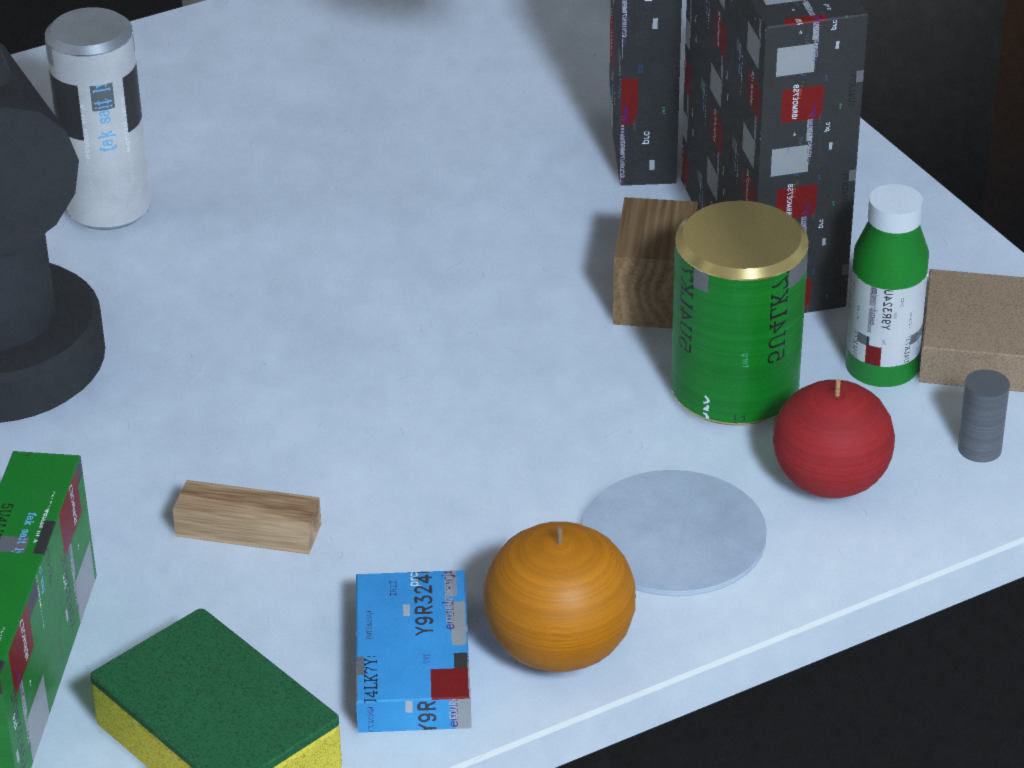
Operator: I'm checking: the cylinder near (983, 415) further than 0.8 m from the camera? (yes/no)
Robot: Yes.
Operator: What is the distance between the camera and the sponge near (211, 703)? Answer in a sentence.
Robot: Looking through the camera, the sponge near (211, 703) is about 1.41 m away.
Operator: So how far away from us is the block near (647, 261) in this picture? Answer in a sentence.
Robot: Along the camera's viewing axis, the block near (647, 261) is 1.68 m out.
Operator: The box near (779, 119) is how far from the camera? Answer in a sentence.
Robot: Seen from the camera, the box near (779, 119) lies at a depth of 1.63 m.
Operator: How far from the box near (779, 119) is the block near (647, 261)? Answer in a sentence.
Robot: The estimated distance from the box near (779, 119) to the block near (647, 261) is 0.12 m.
